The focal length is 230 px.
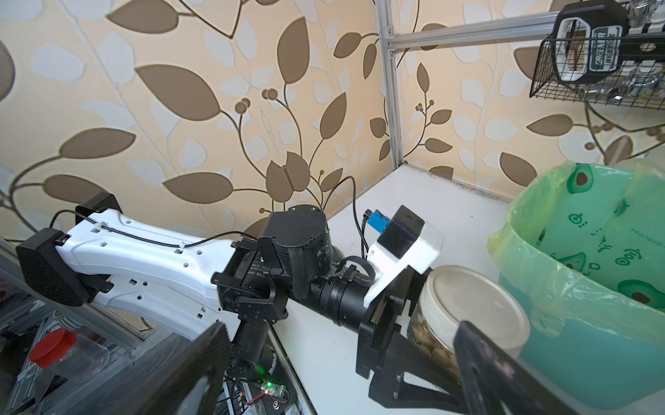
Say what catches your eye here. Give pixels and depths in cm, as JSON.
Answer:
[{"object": "flat beige lid", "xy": [471, 305], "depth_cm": 19.3}]

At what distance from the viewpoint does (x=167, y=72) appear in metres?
0.49

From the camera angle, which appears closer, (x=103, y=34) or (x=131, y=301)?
(x=131, y=301)

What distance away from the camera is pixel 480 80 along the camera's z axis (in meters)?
0.62

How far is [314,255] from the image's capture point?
23.7 cm

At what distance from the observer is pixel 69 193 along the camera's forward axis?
1.528 feet

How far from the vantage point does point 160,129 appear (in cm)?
51.6

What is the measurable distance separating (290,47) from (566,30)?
559mm

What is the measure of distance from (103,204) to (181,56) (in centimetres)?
35.9

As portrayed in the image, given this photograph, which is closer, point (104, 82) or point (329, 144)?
point (104, 82)

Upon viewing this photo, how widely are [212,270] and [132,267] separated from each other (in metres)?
0.10

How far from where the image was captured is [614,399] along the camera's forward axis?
0.32 meters

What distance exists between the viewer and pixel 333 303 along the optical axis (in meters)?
0.24

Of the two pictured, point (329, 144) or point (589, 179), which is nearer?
point (589, 179)

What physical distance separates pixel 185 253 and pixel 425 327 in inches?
10.81

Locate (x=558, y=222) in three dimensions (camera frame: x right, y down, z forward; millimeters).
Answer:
(390, 33, 412)

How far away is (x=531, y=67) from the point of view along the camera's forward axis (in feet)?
1.73

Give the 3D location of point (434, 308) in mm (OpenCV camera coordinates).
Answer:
(77, 78, 185)
